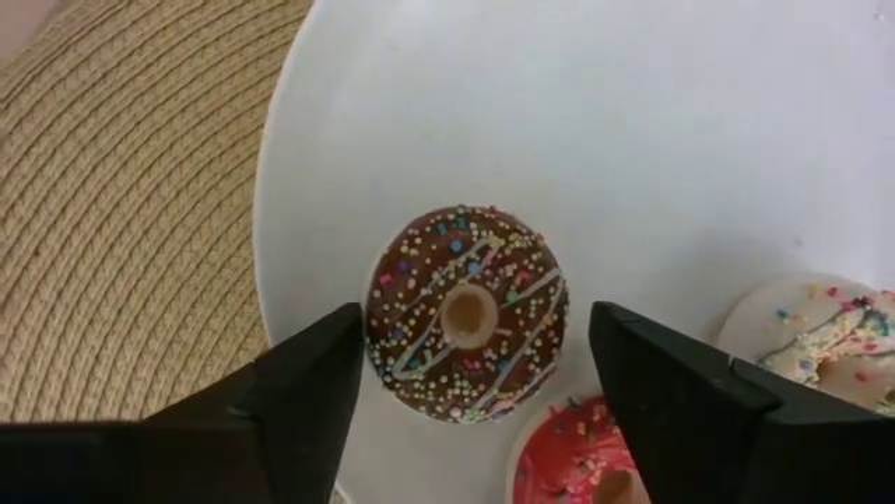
Query: If the camera pans right, will the white plate at pixel (x=588, y=114) drift toward the middle of the frame?
Result: yes
Query: In a left-right mirrored copy of the photo, which side of the white-frosted donut at pixel (x=825, y=336) is the chocolate donut at pixel (x=469, y=311) on, left or right?
Result: right
Query: If you scanned the image starting at its left edge, which would you reach last, the white-frosted donut at pixel (x=825, y=336) or the chocolate donut at pixel (x=469, y=311)?
Result: the white-frosted donut
Query: Should the camera pan left to bring the white plate at pixel (x=588, y=114) to the centre of the shot?
Result: no
